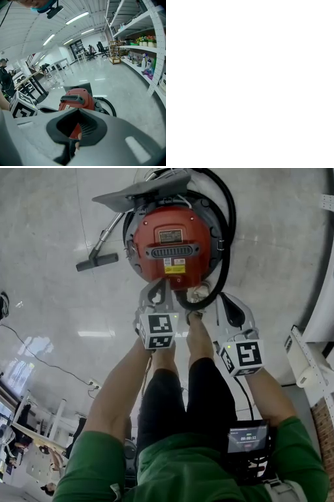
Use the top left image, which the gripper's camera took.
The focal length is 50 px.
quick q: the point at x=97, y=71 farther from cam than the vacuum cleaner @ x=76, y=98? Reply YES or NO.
YES
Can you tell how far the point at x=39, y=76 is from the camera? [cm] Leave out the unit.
469.9
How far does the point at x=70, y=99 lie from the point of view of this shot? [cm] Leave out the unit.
23.9
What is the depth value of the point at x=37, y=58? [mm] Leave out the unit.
4236
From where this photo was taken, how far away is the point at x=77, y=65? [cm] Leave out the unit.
339.2
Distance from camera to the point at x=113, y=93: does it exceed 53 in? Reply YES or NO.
NO
